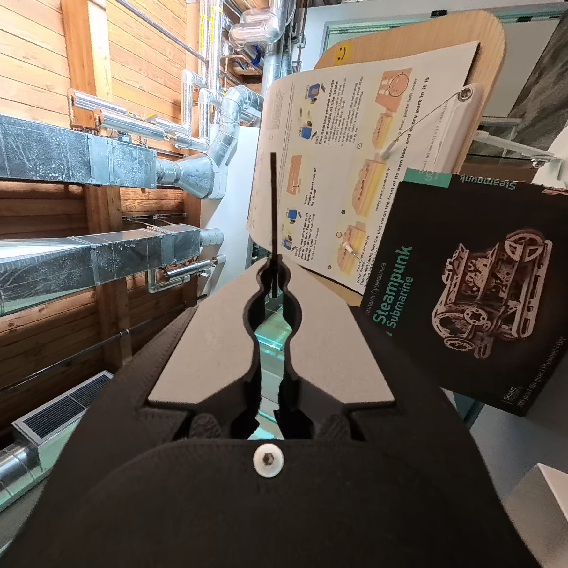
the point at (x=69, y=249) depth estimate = 163.9cm.
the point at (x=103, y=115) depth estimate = 164.1cm.
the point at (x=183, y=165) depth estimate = 244.4cm.
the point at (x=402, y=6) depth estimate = 295.7cm.
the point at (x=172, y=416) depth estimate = 6.1cm.
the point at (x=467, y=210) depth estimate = 22.7cm.
